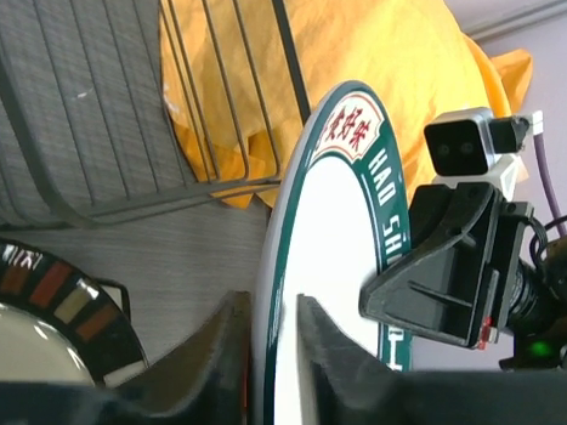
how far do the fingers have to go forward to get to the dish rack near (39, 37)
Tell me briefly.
Roughly 226 mm.

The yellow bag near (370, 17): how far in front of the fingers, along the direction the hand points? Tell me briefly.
Around 381 mm forward.

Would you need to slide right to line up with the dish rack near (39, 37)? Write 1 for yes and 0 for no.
0

